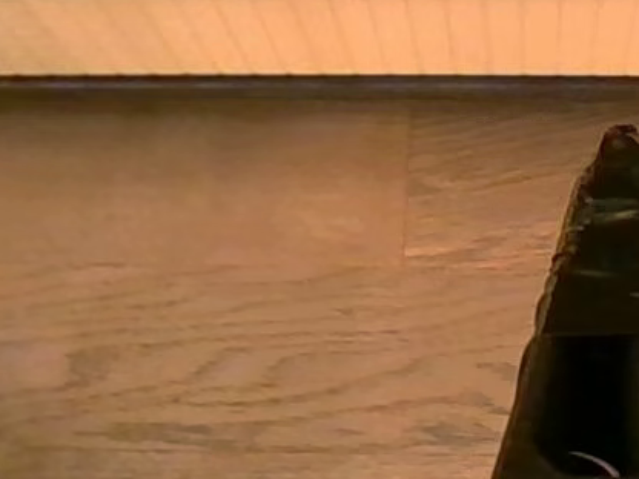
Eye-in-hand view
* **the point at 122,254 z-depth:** 29.2 inches
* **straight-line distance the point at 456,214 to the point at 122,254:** 9.2 inches
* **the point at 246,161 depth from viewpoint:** 29.5 inches
